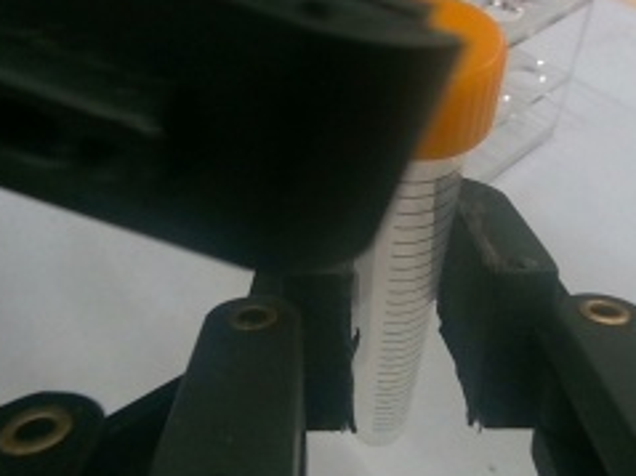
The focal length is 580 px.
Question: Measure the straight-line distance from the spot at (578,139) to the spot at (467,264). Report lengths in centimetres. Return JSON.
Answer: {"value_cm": 21.9}

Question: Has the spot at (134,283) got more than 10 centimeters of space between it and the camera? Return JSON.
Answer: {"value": true}

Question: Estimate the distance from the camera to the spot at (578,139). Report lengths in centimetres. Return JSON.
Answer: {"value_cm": 26.7}

